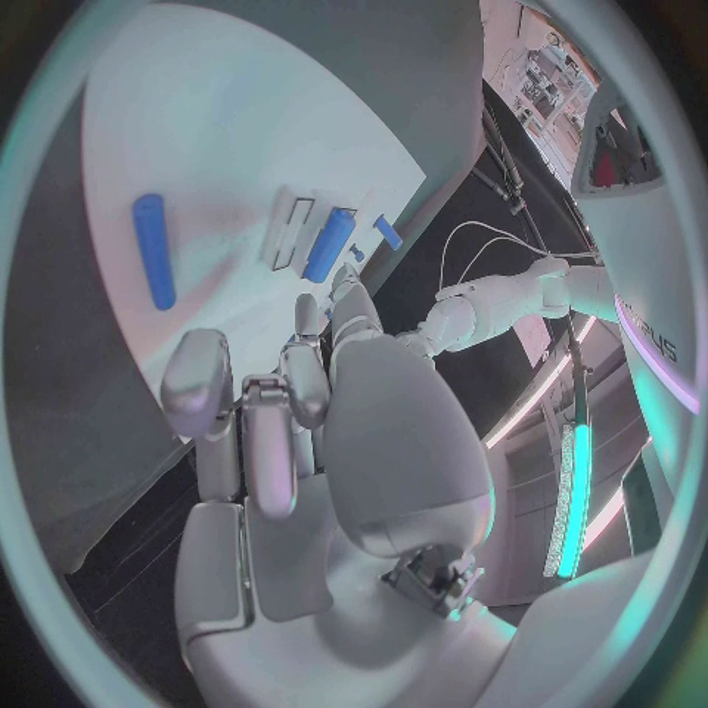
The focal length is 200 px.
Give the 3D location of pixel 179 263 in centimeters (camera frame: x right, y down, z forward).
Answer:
(-9.2, -3.9, 8.2)

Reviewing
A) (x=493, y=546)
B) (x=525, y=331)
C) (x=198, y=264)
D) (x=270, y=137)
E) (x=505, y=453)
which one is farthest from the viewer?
(x=505, y=453)

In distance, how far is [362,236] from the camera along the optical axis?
0.847 ft

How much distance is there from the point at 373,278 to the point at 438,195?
0.265 m

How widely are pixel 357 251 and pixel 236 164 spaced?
0.617ft

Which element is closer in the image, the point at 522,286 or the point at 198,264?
the point at 198,264

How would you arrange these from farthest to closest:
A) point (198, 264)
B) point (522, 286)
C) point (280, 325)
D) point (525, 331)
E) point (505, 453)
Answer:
1. point (505, 453)
2. point (525, 331)
3. point (522, 286)
4. point (280, 325)
5. point (198, 264)

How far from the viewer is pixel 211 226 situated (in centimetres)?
8.5

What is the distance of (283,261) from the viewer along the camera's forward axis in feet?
0.481

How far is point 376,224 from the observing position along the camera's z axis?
0.781 ft

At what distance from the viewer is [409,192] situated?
26.4 centimetres

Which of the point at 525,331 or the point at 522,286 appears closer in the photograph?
the point at 522,286

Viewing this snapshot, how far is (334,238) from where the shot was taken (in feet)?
0.488

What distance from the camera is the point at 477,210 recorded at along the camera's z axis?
54.8 cm

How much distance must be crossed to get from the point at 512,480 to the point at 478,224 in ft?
10.850

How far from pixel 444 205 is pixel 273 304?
69.7 cm

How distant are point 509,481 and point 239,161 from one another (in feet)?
12.417

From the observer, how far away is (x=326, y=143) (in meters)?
0.101

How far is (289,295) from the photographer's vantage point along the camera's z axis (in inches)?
8.96

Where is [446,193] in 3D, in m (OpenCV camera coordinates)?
(0.291, -0.375, 0.472)

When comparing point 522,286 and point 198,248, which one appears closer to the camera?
point 198,248

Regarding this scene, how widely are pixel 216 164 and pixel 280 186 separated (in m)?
0.047

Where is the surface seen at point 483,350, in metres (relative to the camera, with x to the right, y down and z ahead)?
(0.764, -0.012, 0.967)
